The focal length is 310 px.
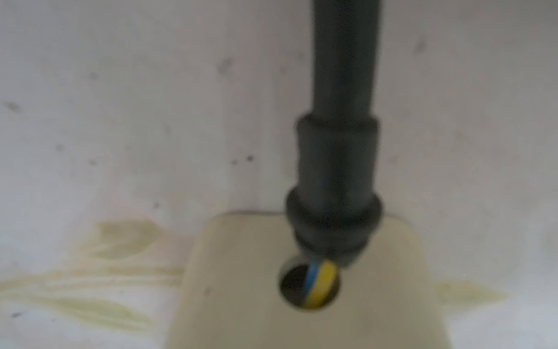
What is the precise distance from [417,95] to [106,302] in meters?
0.085

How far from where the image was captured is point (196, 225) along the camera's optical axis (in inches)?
2.51

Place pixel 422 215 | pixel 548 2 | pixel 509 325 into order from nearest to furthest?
pixel 548 2
pixel 422 215
pixel 509 325

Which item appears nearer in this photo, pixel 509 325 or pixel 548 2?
pixel 548 2

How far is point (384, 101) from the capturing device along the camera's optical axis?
0.153 feet

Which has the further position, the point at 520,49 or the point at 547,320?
the point at 547,320

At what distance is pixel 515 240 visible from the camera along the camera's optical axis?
61mm

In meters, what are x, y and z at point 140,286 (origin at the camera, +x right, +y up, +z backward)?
(-0.033, -0.026, -0.077)

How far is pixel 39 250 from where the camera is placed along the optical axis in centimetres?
7.1

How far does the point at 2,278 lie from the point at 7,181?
0.108 feet

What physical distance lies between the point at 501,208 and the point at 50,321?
115 mm

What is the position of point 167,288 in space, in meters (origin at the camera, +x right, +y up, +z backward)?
(-0.027, -0.026, -0.077)

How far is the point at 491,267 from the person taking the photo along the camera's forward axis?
6.6 cm

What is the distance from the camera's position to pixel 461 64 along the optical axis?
0.042 meters

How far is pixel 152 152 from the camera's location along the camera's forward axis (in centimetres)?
5.4

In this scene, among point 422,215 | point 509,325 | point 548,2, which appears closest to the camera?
point 548,2

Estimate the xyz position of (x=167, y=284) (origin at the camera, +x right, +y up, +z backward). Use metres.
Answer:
(-0.027, -0.025, -0.076)

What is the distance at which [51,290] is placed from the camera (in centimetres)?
8.0

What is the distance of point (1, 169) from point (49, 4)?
0.103 ft

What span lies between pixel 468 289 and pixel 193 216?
0.067 metres

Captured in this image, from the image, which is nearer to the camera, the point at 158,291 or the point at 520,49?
the point at 520,49

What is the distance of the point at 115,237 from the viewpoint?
6.7 cm
